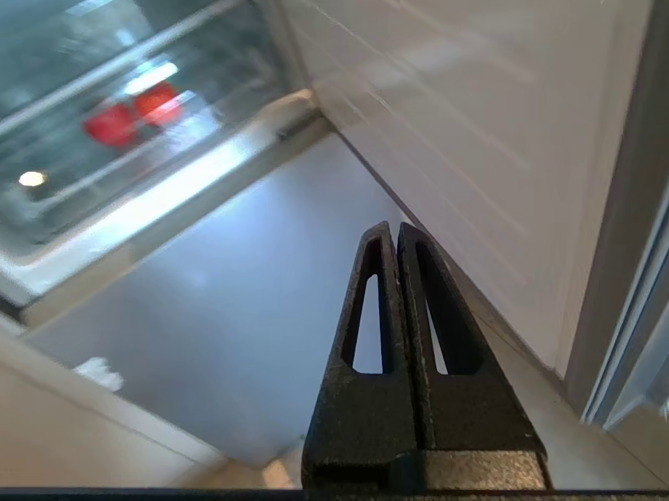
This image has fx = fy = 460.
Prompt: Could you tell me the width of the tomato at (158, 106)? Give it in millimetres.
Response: 62 millimetres

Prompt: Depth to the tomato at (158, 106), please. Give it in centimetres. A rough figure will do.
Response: 67 centimetres

